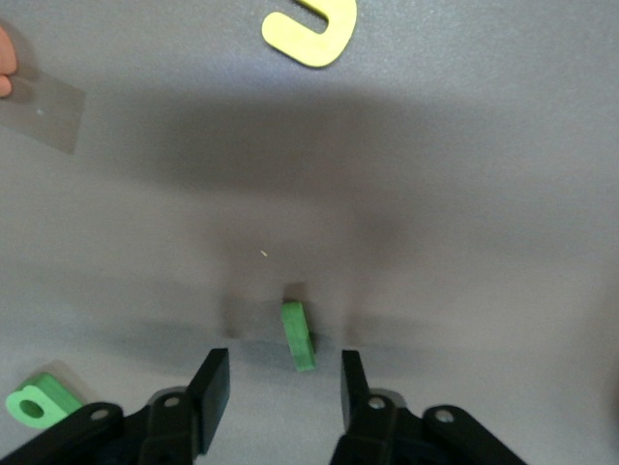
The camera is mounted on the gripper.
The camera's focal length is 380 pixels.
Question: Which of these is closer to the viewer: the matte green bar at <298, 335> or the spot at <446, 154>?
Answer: The spot at <446, 154>

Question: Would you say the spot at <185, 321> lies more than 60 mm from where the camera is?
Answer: Yes

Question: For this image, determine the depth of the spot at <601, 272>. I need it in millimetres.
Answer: 143 mm

